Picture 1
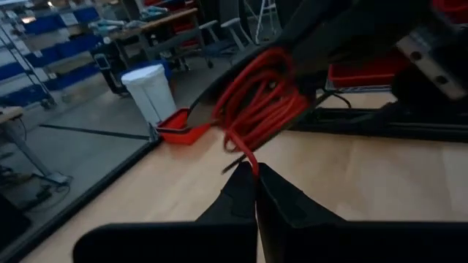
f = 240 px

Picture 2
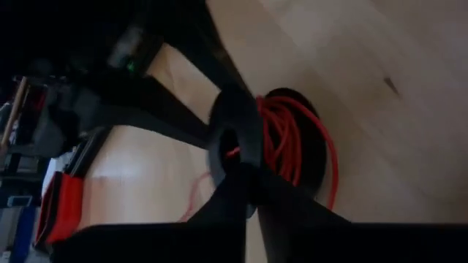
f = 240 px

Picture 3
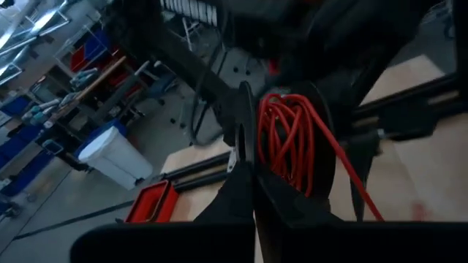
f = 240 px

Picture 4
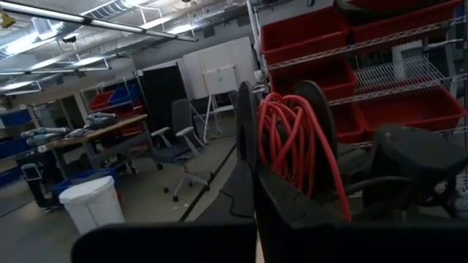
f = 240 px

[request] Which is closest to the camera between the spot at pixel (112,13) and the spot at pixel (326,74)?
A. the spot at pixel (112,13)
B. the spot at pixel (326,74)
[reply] B
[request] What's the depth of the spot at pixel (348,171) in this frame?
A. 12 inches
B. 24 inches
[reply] A
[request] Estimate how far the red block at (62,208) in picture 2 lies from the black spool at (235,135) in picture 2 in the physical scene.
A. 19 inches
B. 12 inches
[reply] A
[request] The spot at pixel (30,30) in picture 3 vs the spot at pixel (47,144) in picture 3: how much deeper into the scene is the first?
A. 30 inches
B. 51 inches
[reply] B
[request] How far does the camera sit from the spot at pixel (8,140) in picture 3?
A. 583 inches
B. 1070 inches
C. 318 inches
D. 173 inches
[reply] D
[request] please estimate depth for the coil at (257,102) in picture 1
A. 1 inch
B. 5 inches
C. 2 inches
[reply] B
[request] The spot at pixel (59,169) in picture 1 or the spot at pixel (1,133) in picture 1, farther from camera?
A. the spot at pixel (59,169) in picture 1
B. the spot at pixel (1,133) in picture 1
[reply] A
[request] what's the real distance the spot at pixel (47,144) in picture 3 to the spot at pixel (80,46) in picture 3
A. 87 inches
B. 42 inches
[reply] A
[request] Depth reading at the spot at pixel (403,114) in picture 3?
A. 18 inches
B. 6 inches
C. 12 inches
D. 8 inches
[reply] D
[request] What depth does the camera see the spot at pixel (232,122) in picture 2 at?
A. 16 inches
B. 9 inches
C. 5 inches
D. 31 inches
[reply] C
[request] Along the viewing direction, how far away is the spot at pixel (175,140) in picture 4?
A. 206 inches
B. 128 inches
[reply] B
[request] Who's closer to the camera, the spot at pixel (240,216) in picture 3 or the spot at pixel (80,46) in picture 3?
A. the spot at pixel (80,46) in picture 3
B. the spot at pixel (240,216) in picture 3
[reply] B
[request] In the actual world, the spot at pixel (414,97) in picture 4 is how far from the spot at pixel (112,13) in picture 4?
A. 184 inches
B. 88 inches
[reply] A
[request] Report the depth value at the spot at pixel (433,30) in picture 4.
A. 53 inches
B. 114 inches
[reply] A
